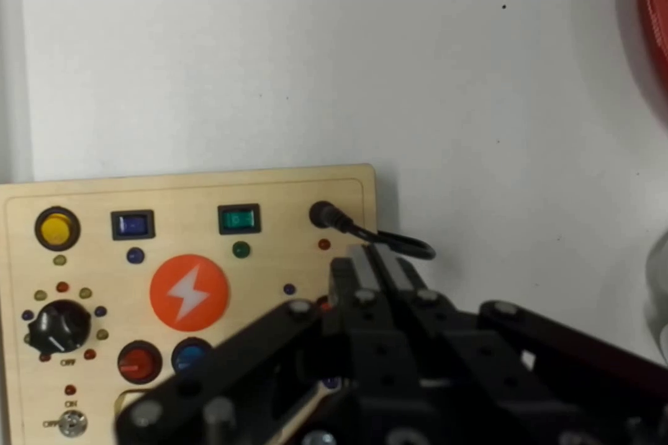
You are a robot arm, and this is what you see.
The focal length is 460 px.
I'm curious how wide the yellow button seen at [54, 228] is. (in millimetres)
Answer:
16
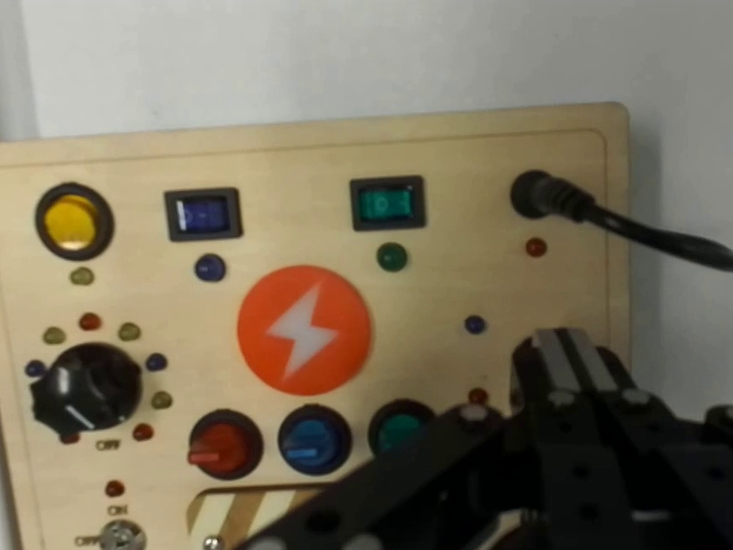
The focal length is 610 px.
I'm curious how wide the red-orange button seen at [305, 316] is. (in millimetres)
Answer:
42
